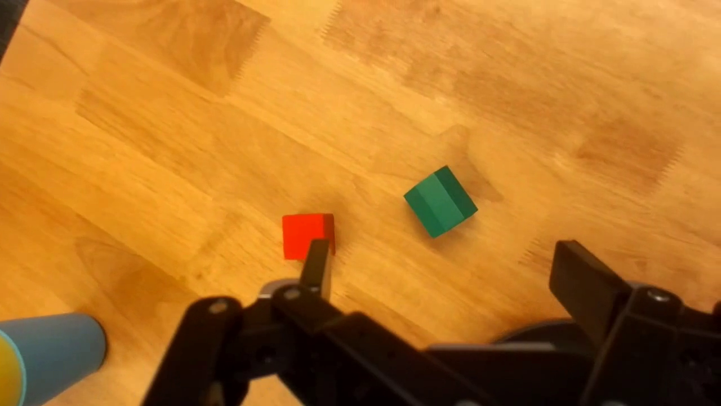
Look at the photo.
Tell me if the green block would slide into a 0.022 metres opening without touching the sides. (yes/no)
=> No
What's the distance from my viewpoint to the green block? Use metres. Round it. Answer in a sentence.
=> As far as I can tell, the green block is 0.28 metres from the camera.
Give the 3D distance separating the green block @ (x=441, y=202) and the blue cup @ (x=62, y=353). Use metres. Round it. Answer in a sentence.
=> Taking depth into account, the green block and the blue cup are 0.31 metres apart.
